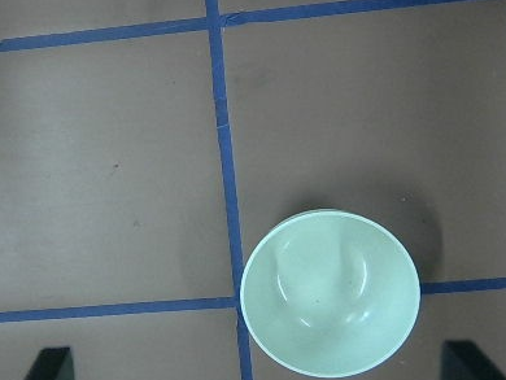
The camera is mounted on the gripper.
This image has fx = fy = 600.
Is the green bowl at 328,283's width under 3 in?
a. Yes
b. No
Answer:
b. No
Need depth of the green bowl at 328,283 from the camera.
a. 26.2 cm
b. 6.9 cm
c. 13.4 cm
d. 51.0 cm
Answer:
d. 51.0 cm
